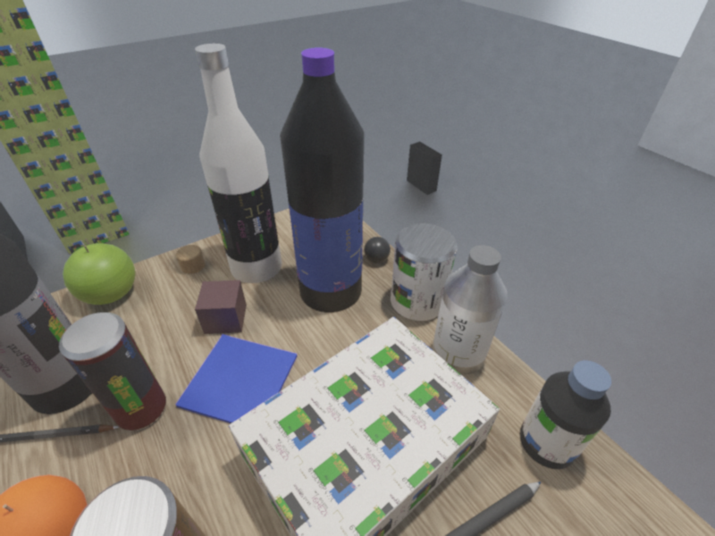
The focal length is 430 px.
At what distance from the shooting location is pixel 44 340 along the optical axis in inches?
16.11

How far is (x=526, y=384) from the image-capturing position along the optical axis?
0.492 metres

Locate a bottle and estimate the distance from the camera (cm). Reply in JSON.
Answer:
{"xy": [470, 311], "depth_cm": 42.8}

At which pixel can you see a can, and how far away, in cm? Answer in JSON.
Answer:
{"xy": [113, 370], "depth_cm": 38.2}

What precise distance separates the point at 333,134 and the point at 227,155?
142mm

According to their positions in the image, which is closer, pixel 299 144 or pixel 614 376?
pixel 299 144

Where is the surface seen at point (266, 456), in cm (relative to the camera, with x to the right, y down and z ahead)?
(-7.9, 16.4, 37.1)

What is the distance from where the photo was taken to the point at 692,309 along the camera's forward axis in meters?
1.552

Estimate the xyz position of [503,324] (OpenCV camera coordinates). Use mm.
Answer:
(512, 199, 1496)

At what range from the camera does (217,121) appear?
469mm

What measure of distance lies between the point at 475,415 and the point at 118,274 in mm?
462

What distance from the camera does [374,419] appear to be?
39.6 cm

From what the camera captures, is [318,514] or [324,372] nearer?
[318,514]

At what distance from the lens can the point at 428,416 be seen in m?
0.399

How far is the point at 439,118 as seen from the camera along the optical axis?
2757 mm

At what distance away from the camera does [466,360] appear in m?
0.482

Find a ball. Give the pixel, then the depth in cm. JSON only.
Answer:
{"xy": [377, 249], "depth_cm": 61.7}

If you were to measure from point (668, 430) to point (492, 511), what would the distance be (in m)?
1.155

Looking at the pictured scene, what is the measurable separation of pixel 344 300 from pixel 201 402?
0.685 feet

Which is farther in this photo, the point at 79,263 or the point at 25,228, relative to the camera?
the point at 25,228
